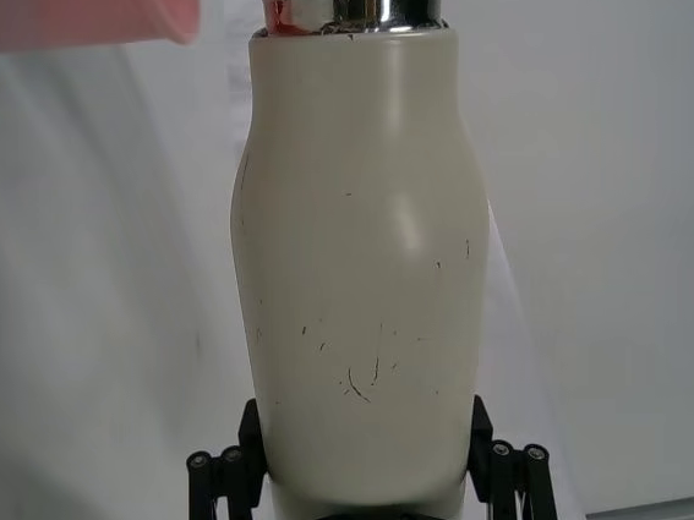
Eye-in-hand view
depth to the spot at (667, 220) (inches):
25.9
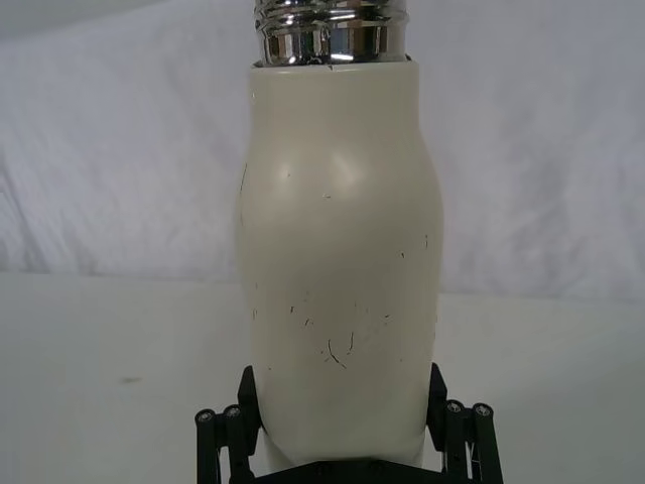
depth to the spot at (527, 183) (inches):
15.5
